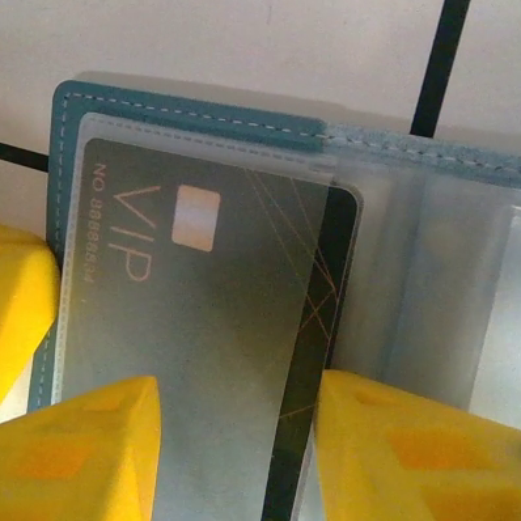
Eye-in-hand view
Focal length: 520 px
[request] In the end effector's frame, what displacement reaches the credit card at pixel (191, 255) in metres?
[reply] left 0.008 meters, up 0.021 meters, forward 0.016 meters
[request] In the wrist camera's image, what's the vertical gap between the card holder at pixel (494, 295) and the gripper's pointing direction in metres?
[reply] up 0.025 meters
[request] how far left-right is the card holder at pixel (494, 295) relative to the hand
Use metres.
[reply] right 0.040 meters
